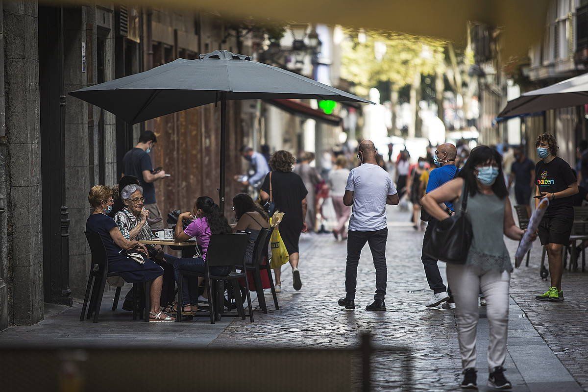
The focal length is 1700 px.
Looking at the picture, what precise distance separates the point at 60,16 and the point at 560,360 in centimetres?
881

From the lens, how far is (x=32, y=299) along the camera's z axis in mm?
16312

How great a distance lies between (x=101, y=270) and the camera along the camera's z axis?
54.6 feet

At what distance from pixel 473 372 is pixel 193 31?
87.3ft

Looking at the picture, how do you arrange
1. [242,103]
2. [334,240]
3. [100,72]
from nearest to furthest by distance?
1. [100,72]
2. [334,240]
3. [242,103]

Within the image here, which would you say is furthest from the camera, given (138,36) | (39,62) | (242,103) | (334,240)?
(242,103)

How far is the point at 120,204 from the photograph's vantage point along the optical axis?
1880 cm

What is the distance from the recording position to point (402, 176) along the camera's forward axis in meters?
49.5

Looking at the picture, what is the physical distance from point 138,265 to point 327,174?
160 feet

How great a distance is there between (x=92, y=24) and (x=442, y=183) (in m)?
6.16

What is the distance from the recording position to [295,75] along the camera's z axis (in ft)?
55.7

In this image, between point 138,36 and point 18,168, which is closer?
point 18,168

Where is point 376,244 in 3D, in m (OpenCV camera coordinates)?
(0.89, 0.52, 18.33)

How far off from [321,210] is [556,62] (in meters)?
8.80

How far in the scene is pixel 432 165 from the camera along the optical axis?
133 feet

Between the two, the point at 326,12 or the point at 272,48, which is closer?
the point at 326,12

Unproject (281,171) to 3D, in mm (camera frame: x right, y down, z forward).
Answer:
(-168, -333, 22875)

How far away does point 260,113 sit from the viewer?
2416 inches

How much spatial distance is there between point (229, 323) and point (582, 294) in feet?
16.9

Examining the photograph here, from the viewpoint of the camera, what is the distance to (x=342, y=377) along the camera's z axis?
490cm

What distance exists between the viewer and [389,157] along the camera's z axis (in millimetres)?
68625

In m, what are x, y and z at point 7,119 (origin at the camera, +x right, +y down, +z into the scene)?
(-2.69, -0.71, 15.92)

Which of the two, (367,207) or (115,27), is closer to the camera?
(367,207)
